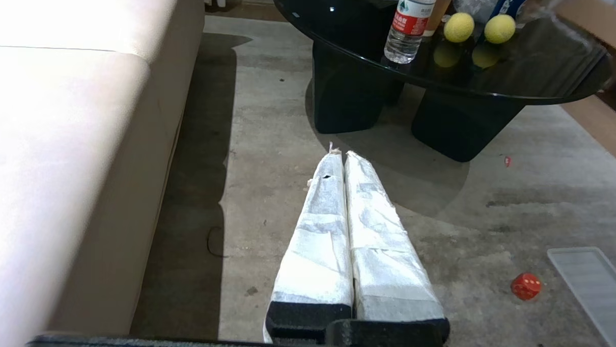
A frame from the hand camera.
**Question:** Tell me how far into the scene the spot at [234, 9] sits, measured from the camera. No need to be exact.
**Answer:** 182 centimetres

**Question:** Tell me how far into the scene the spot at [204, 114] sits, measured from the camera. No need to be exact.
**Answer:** 116 centimetres

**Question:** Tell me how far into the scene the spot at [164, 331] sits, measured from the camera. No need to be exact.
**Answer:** 66 centimetres

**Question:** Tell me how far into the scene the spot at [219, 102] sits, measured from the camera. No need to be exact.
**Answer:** 122 centimetres

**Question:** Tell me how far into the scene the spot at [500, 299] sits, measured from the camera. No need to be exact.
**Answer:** 81 centimetres

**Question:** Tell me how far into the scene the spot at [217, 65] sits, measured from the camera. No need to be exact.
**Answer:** 139 centimetres

